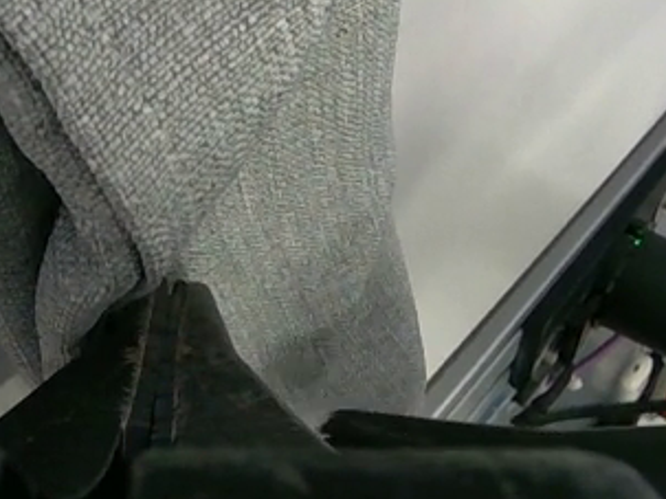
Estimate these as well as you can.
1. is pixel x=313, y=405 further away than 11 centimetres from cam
Yes.
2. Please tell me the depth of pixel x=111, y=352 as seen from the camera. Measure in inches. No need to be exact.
4
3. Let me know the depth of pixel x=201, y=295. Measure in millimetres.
131
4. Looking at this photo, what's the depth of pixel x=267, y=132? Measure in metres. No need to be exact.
0.14
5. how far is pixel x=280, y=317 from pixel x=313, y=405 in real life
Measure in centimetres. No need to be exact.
4
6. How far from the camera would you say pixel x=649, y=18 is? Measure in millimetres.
390
